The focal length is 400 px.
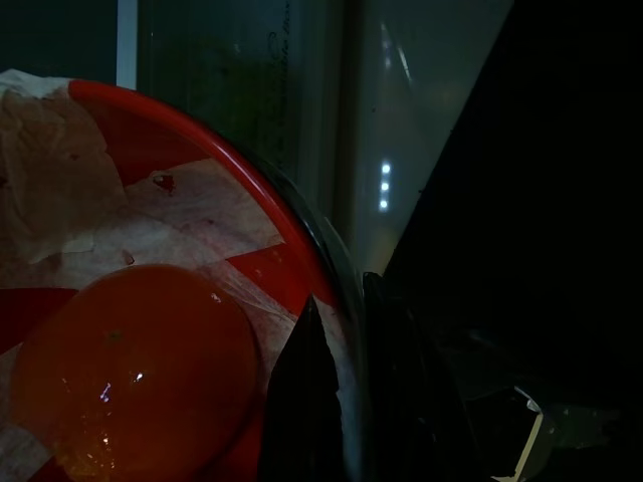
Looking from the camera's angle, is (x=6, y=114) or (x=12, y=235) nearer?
(x=6, y=114)

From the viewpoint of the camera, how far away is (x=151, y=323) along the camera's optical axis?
0.106 metres

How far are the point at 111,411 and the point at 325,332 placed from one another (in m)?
0.062

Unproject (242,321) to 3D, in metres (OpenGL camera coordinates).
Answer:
(-0.024, -0.025, -0.123)

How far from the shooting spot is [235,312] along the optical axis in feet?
0.400

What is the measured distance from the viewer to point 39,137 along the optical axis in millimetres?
94

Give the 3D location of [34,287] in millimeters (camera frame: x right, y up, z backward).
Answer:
(-94, -15, -129)

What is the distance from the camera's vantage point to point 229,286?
0.128 metres

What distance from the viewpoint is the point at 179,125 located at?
67mm

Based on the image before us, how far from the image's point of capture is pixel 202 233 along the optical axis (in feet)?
0.400

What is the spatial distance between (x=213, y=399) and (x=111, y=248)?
5.9cm

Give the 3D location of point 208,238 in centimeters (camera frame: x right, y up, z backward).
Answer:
(-3.5, 0.1, -12.3)

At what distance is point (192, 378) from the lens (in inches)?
4.18

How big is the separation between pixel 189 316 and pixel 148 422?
0.028 m

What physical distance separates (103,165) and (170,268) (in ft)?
0.110

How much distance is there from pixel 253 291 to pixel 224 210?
28mm

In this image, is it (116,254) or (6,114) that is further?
(116,254)

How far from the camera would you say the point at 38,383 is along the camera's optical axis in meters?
0.100

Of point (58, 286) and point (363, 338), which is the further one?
point (58, 286)

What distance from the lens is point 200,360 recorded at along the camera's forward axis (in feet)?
0.356
